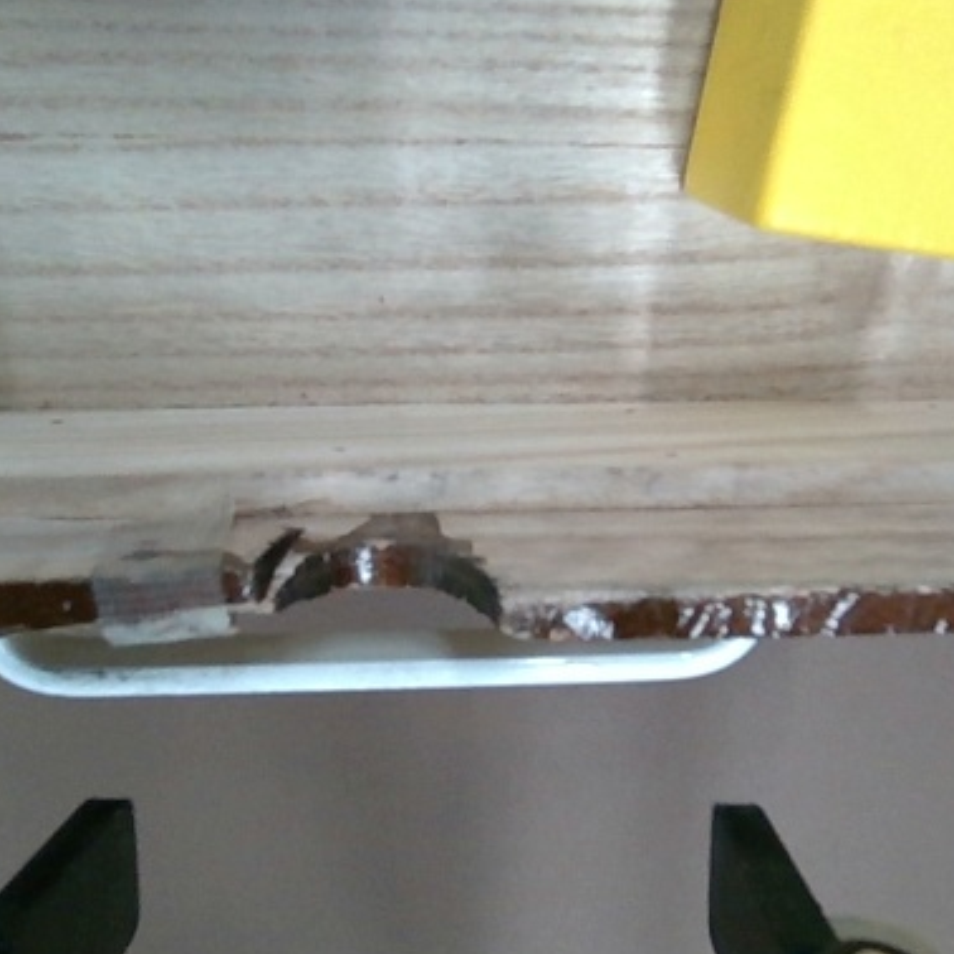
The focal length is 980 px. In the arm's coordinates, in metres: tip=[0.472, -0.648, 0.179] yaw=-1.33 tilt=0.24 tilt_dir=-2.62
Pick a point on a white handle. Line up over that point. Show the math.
White handle: at (54, 665)
Going straight down, the gripper lands at: (420, 638)
Error right in the image ≈ -0.086 m
Error up in the image ≈ 0.002 m
Image right, in the arm's axes = (cos(yaw), sin(yaw)) = (cos(-1.33), sin(-1.33)) = (0.238, -0.971)
Image up, in the arm's axes = (-sin(yaw), cos(yaw)) = (0.971, 0.238)
Move = error right * image right + error up * image up = -0.086 * (0.238, -0.971) + 0.002 * (0.971, 0.238) = (-0.019, 0.084) m
Goal = tip + move = (0.472, -0.648) + (-0.019, 0.084) = (0.453, -0.564) m
Distance to move = sqrt((-0.019)^2 + 0.084^2) = 0.086 m
Lined up to begin with (within 0.02 m)? 0.086 >= 0.02, so no
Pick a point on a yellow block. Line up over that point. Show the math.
Yellow block: at (912, 49)
Going straight down, the gripper lands at: (420, 638)
Error right in the image ≈ 0.080 m
Error up in the image ≈ 0.127 m
Image right, in the arm's axes = (cos(yaw), sin(yaw)) = (cos(-1.33), sin(-1.33)) = (0.238, -0.971)
Image up, in the arm's axes = (-sin(yaw), cos(yaw)) = (0.971, 0.238)
Move = error right * image right + error up * image up = 0.080 * (0.238, -0.971) + 0.127 * (0.971, 0.238) = (0.142, -0.047) m
Goal = tip + move = (0.472, -0.648) + (0.142, -0.047) = (0.614, -0.695) m
Distance to move = sqrt(0.142^2 + (-0.047)^2) = 0.150 m
Lined up to begin with (within 0.02 m)? 0.150 >= 0.02, so no
